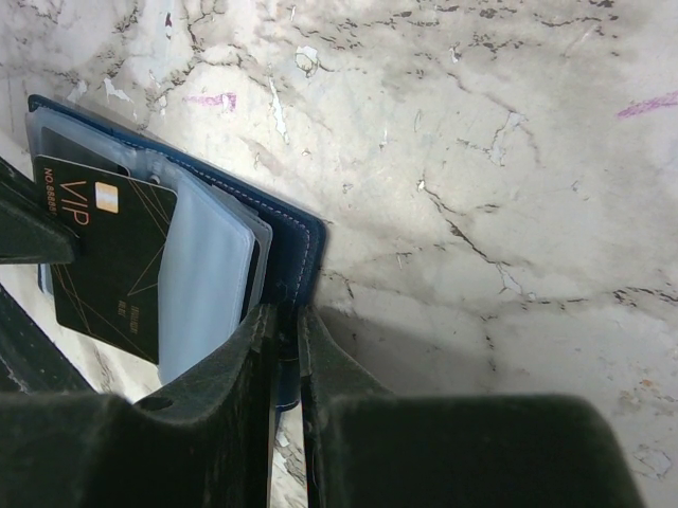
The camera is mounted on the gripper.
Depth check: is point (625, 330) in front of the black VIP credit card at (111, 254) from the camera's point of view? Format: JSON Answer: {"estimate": true}
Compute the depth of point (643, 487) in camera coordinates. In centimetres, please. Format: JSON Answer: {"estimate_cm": 10.9}
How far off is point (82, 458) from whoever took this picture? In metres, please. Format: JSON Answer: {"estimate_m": 0.030}
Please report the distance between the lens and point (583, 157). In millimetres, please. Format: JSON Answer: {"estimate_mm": 100}
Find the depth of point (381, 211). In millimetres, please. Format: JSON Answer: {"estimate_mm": 128}
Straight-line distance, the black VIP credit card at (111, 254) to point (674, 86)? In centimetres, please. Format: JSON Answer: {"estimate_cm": 17.9}
